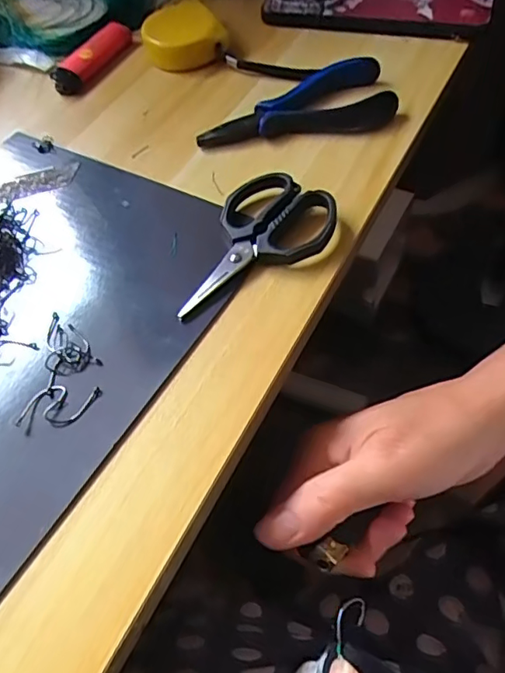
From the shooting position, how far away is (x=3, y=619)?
0.628 ft

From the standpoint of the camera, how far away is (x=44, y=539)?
20.9 centimetres

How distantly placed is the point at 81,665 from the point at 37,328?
5.94 inches

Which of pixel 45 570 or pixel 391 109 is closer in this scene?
pixel 45 570

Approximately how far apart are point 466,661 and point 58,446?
1.133ft

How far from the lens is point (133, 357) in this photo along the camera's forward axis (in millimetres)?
250

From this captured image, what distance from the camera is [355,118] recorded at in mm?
335

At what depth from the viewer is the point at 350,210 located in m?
0.30

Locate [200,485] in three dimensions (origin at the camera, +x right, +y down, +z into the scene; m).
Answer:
(-0.021, 0.060, 0.217)

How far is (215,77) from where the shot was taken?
37.9cm

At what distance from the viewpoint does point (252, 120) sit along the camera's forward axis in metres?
0.34

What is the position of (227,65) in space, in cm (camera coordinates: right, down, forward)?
(-1.8, -18.9, 37.8)

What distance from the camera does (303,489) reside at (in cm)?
23.3

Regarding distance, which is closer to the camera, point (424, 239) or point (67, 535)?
point (67, 535)

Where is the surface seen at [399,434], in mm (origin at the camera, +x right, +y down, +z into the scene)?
(64, 43, 235)

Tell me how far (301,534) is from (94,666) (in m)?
0.09

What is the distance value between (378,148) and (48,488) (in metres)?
0.26

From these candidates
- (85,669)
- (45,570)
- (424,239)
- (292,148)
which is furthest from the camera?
(424,239)

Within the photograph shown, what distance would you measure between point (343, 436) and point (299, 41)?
31.3cm

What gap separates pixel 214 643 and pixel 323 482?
230 millimetres

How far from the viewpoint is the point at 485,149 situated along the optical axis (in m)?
1.28

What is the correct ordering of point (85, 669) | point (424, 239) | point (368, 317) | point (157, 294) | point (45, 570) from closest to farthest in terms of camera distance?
point (85, 669) → point (45, 570) → point (157, 294) → point (368, 317) → point (424, 239)

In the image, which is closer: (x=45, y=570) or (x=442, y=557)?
(x=45, y=570)
